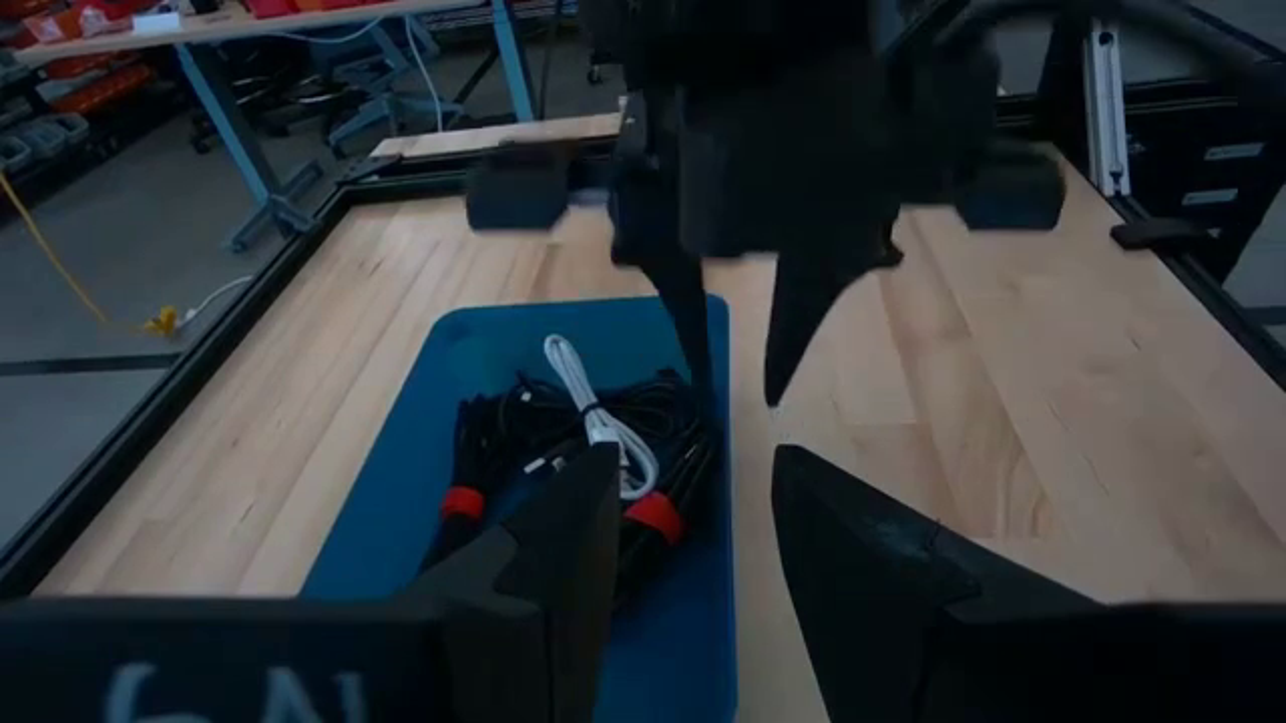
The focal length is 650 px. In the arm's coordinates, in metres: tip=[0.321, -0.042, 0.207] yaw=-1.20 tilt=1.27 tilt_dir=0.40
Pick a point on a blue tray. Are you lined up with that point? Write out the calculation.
Blue tray: at (668, 679)
Spot straight below the gripper: below the picture
Offset right in the picture ~ -0.027 m
Offset up in the picture ~ 0.075 m
Picture right, in the arm's axes = (cos(yaw), sin(yaw)) = (cos(-1.20), sin(-1.20)) = (0.362, -0.932)
Picture up, in the arm's axes = (-sin(yaw), cos(yaw)) = (0.932, 0.362)
Move = offset right * picture right + offset up * picture up = -0.027 * (0.362, -0.932) + 0.075 * (0.932, 0.362) = (0.060, 0.052) m
Goal = tip + move = (0.321, -0.042) + (0.060, 0.052) = (0.381, 0.010) m
Distance to move = sqrt(0.060**2 + 0.052**2) = 0.079 m
Lined up (within 0.02 m)? 0.079 >= 0.02, so no
